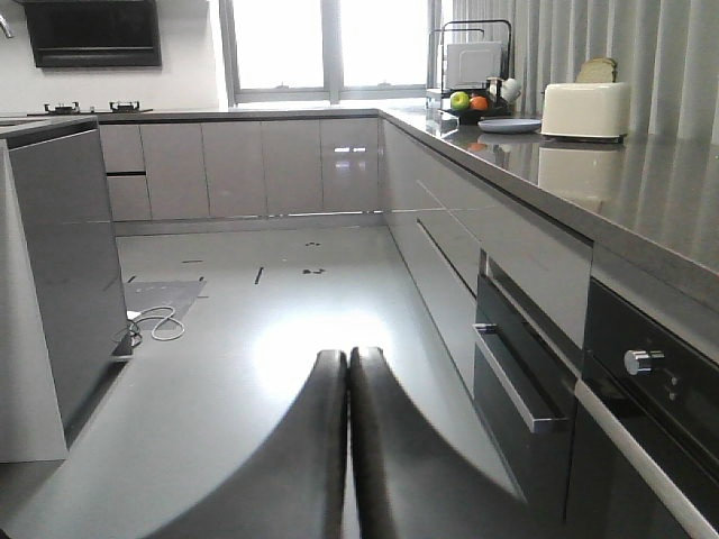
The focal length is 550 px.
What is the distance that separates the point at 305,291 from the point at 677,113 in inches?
69.26

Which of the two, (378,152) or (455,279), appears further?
(378,152)

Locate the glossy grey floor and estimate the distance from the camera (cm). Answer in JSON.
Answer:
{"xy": [282, 326], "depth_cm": 240.3}

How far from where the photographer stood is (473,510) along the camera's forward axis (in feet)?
0.203

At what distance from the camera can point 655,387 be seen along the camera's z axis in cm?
69.3

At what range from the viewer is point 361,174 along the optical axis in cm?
389.5

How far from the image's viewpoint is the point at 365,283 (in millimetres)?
2870

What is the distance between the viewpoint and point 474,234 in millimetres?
1516

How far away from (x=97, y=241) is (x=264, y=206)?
206.7 cm

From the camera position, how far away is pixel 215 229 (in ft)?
12.931

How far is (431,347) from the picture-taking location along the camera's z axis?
2.158 metres

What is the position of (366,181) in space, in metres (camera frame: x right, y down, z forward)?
(0.143, -0.456, 3.912)

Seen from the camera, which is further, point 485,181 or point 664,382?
point 485,181

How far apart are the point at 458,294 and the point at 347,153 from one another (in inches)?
87.95

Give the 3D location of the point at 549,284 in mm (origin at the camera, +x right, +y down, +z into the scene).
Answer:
(364, 69, 1000)

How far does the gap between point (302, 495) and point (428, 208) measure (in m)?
2.141

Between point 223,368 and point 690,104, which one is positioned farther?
point 223,368

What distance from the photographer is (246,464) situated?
0.244 feet
